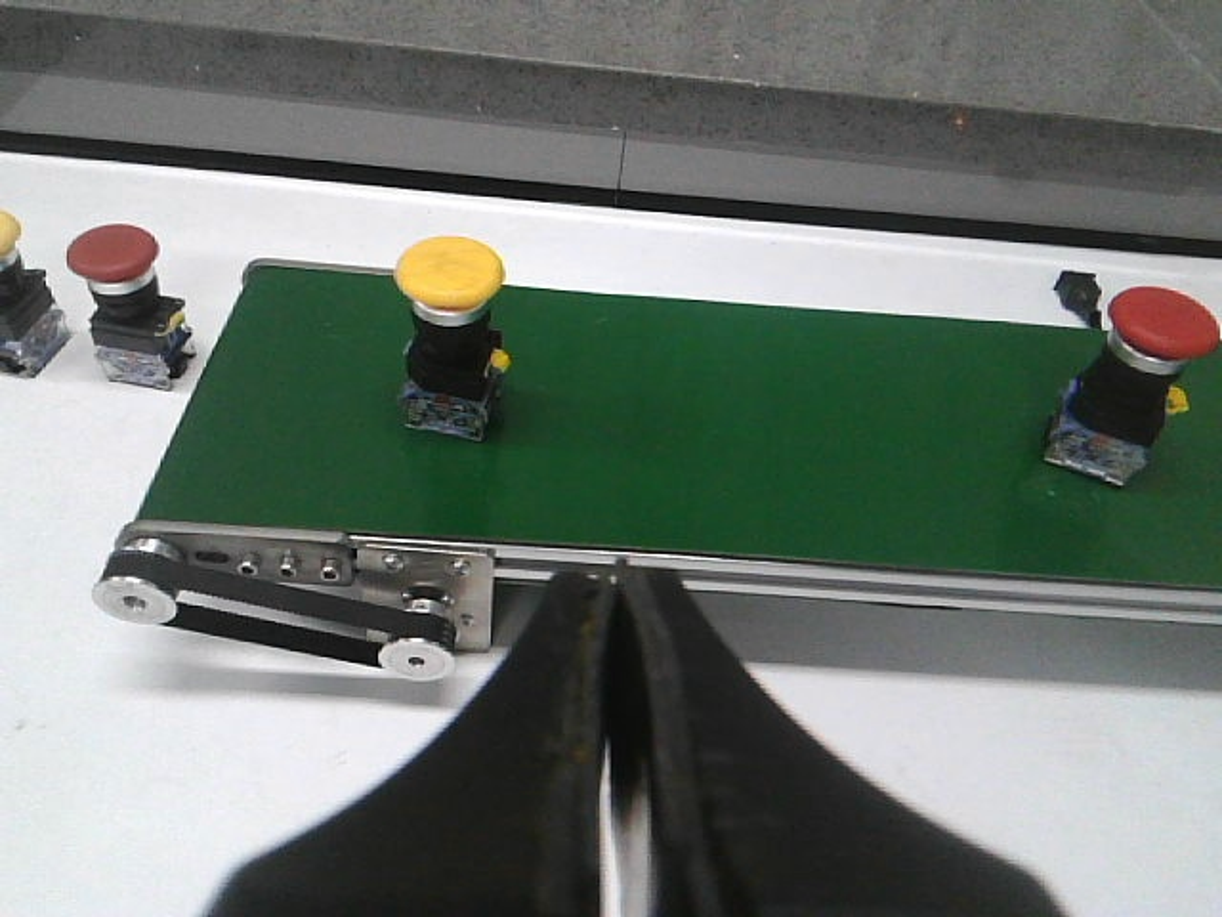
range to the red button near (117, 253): 16.5 in
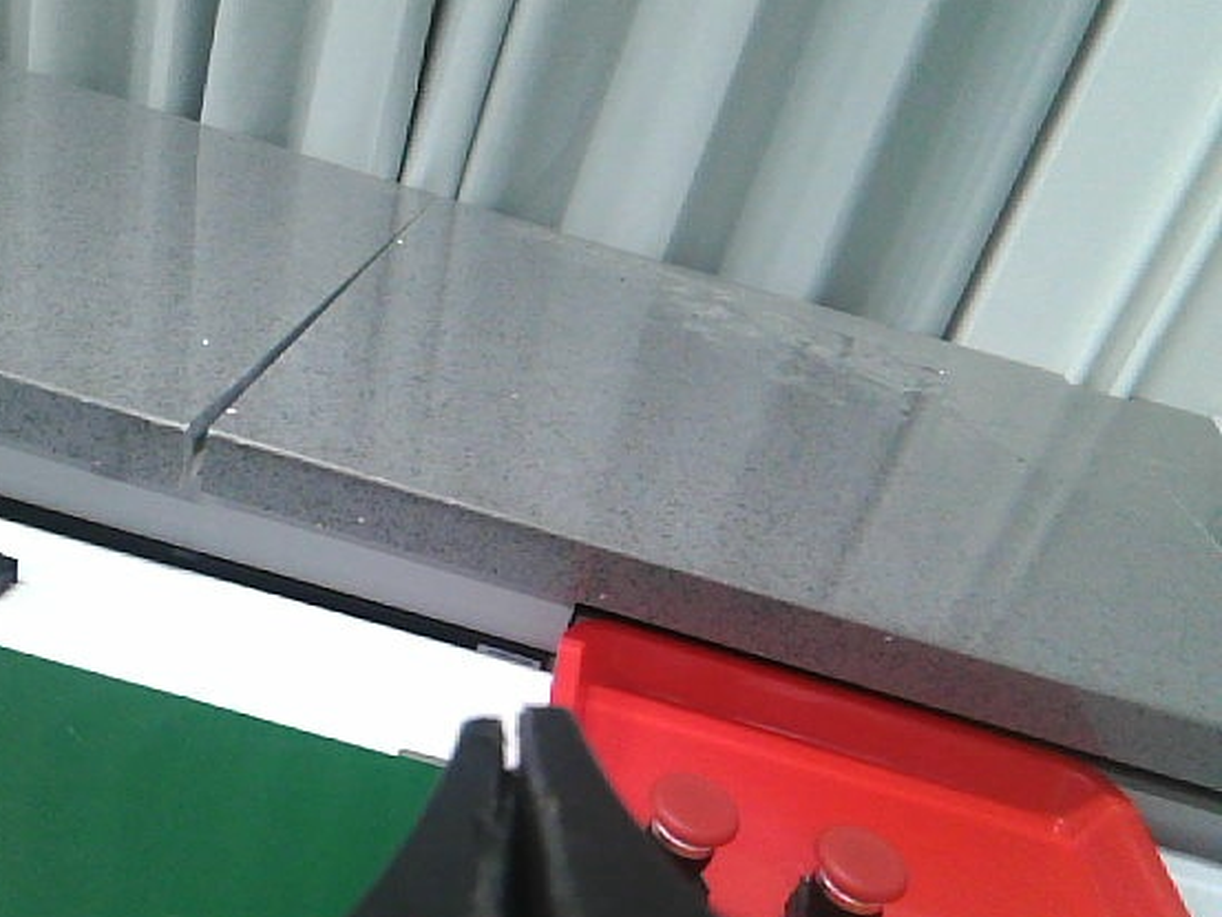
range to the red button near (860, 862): 17.0 in
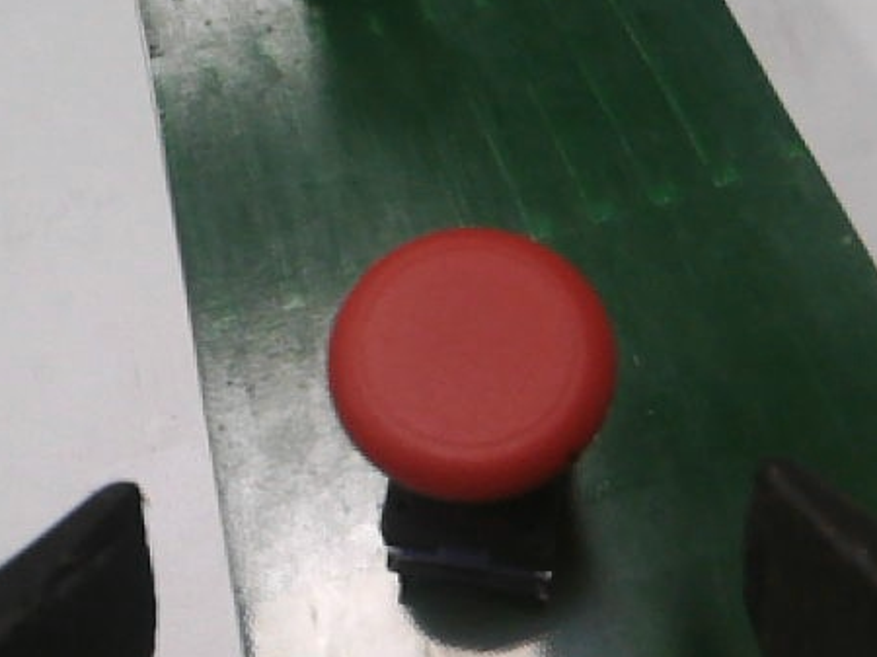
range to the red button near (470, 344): 5.1 in
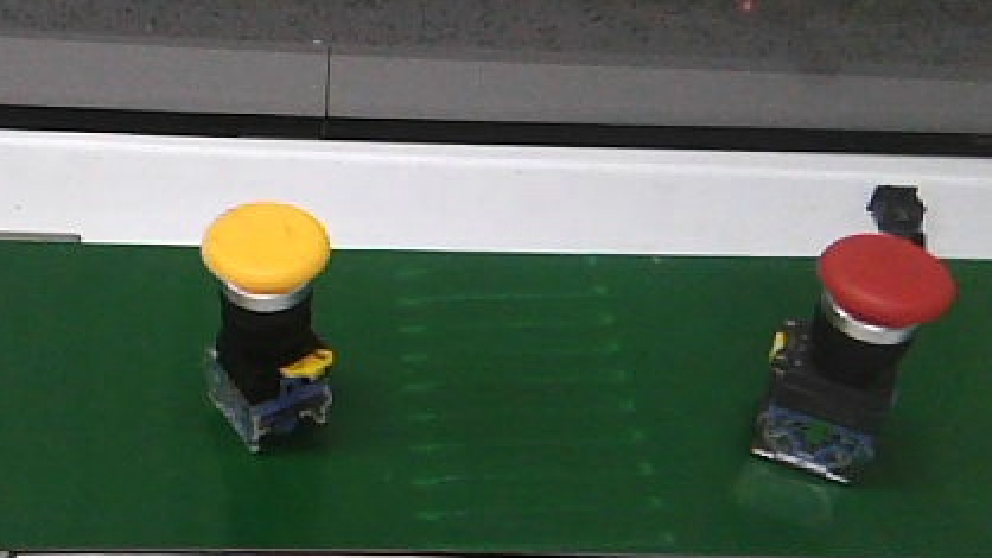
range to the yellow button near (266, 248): 13.3 in
